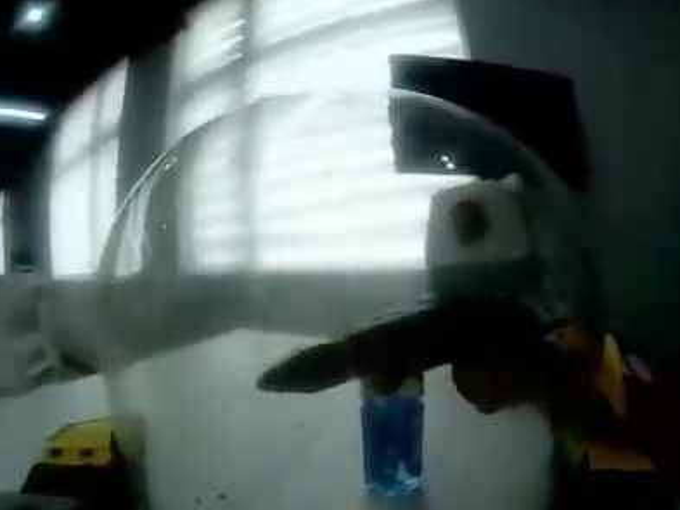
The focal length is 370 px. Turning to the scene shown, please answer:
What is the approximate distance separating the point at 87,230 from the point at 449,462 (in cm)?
304.0

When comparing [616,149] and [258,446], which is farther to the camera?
[616,149]

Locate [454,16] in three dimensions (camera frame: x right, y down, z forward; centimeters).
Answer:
(44.3, -97.1, 119.5)

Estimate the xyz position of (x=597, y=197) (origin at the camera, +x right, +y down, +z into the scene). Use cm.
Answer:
(80.3, -19.4, 93.3)

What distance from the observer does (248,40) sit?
1.67 metres

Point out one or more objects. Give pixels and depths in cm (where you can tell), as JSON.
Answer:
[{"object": "clear dome cover", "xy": [312, 220]}, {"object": "small blue Mizone bottle", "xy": [393, 438], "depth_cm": 34.7}]

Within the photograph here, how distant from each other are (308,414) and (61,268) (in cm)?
338.8

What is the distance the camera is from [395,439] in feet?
1.14

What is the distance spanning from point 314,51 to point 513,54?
0.88 meters

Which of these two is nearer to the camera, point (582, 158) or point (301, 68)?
point (582, 158)

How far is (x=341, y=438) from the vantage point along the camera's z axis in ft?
1.67

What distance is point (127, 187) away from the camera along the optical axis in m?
2.16

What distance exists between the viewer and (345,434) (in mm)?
520

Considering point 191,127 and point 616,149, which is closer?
point 616,149

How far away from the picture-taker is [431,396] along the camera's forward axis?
0.64 metres

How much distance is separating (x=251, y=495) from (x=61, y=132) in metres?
3.94

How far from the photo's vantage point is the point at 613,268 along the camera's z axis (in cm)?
91.2

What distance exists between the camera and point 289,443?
49.8 cm
